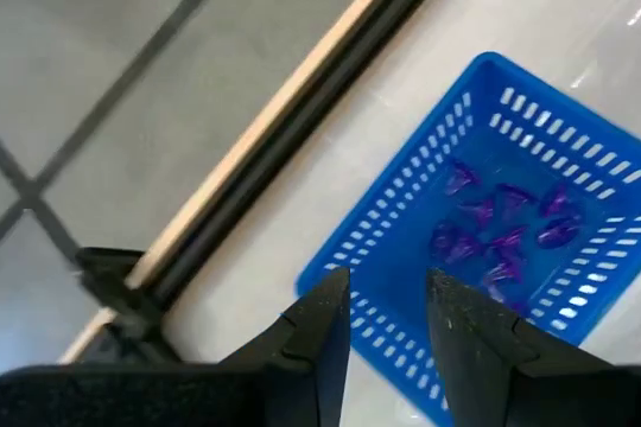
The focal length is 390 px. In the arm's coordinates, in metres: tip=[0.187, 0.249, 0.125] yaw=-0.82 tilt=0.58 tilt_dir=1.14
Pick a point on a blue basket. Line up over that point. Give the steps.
Blue basket: at (505, 123)
Spot straight below the gripper: (424, 287)
Gap right in the image ~ 0.051 m
Gap up in the image ~ 0.089 m
Image right, in the arm's axes = (cos(yaw), sin(yaw)) = (cos(-0.82), sin(-0.82)) = (0.682, -0.731)
Image up, in the arm's axes = (-sin(yaw), cos(yaw)) = (0.731, 0.682)
Move = gap right * image right + gap up * image up = 0.051 * (0.682, -0.731) + 0.089 * (0.731, 0.682) = (0.100, 0.023) m
Goal = tip + move = (0.187, 0.249) + (0.100, 0.023) = (0.287, 0.272) m
Length of the move = sqrt(0.100**2 + 0.023**2) = 0.103 m
Lined up before moving (within 0.02 m)? 0.103 >= 0.02, so no
